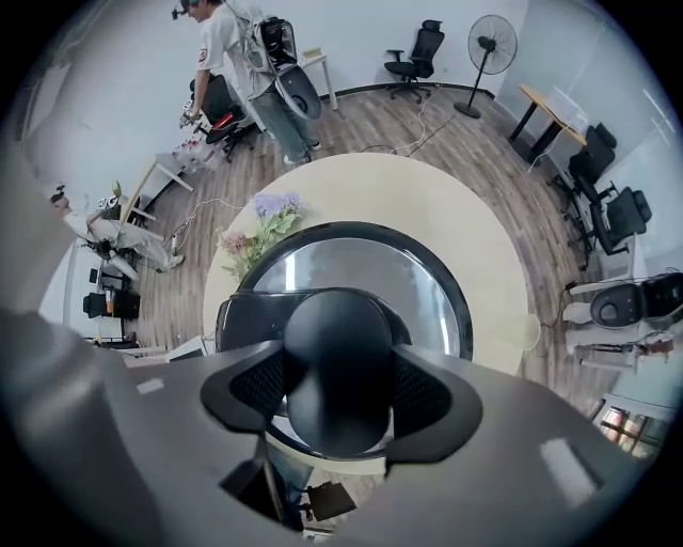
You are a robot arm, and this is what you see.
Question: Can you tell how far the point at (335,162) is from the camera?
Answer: 49.5 cm

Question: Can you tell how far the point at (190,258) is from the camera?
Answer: 158.7 cm

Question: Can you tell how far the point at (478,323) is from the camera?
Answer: 31.3 cm

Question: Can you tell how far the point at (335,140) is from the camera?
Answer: 153.0 cm

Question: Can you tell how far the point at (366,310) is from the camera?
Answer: 9.4 cm

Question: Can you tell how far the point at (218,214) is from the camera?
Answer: 163.0 cm

